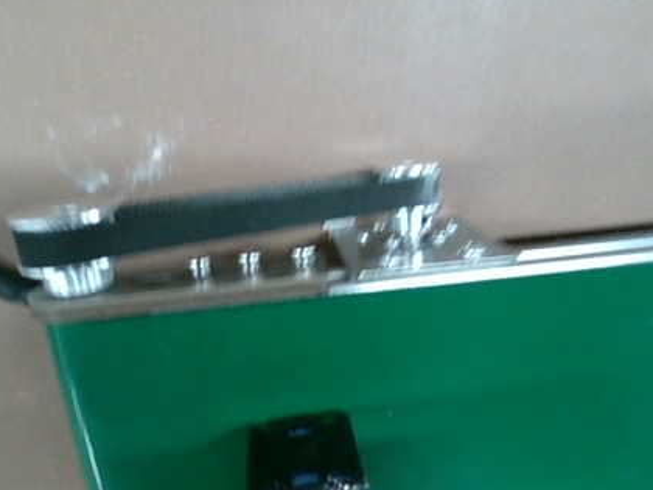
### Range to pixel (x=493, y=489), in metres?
Somewhere near 0.186 m.

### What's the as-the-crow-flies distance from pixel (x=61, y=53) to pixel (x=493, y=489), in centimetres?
Best guess: 20.2 cm.

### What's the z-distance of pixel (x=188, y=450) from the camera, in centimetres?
It's 17.6 cm away.

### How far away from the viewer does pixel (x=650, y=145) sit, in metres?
About 0.240 m from the camera.

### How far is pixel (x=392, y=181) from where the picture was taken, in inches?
Looks like 7.5 in.

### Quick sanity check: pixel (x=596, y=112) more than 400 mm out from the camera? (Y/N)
N

